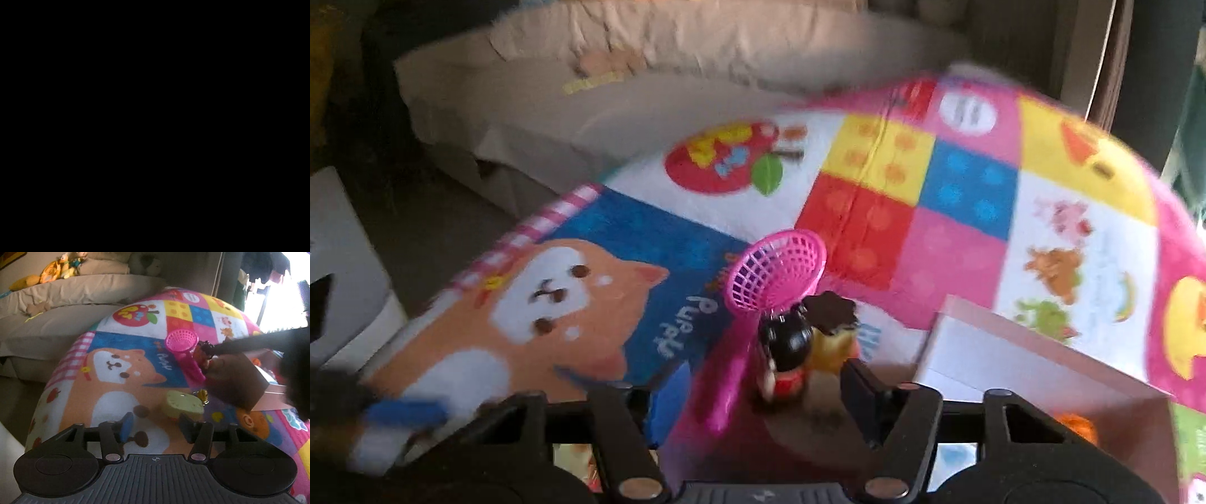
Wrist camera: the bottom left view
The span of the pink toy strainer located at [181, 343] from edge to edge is 3.2 inches.
